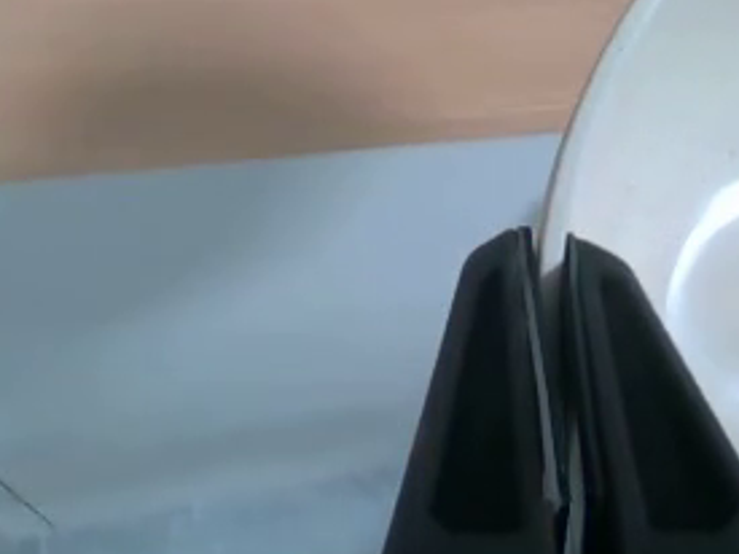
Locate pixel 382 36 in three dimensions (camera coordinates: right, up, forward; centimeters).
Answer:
(0.7, 9.4, 34.9)

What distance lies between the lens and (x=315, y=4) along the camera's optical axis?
35.2 cm

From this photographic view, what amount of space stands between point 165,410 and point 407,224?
0.278 m

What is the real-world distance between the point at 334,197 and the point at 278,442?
463 mm

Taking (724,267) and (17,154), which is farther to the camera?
(17,154)

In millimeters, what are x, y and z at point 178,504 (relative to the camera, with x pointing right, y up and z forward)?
(-200, -244, 963)

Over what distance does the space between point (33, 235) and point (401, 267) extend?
0.181 m

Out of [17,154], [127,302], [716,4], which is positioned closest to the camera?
[716,4]

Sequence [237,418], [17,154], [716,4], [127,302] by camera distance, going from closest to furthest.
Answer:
[716,4]
[17,154]
[127,302]
[237,418]

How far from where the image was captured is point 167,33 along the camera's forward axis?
1.108ft

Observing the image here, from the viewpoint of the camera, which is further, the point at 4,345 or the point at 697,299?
the point at 4,345

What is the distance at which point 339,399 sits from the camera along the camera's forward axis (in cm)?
69.6

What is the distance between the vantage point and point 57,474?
0.710 m

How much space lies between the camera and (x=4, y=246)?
1.204 ft

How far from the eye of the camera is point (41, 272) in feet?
1.292

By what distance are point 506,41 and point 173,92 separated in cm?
13.1

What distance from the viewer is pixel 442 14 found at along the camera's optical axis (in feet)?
1.170

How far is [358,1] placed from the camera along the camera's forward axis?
0.355 meters

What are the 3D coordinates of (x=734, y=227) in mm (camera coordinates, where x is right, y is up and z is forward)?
(71, 10, 164)

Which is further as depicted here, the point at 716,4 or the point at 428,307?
the point at 428,307

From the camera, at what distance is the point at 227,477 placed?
0.881 m

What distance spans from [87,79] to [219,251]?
10.4 cm

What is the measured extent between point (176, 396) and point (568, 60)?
0.353 m
